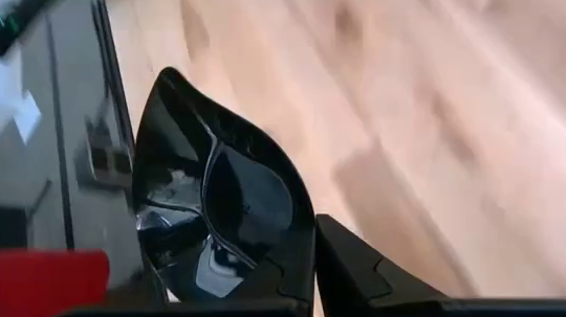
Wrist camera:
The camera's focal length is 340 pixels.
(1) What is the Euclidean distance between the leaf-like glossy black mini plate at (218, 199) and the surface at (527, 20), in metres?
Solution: 0.215
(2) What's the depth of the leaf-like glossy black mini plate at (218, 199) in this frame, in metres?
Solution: 0.124
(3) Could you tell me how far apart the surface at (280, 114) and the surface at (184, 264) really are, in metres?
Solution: 0.173
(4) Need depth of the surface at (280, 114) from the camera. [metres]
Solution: 0.284
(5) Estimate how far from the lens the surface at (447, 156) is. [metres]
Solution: 0.209
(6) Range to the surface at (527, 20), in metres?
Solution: 0.206
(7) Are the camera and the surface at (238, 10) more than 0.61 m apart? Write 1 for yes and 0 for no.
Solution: 0
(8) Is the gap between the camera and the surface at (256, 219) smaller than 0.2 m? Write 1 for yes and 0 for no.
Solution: 1
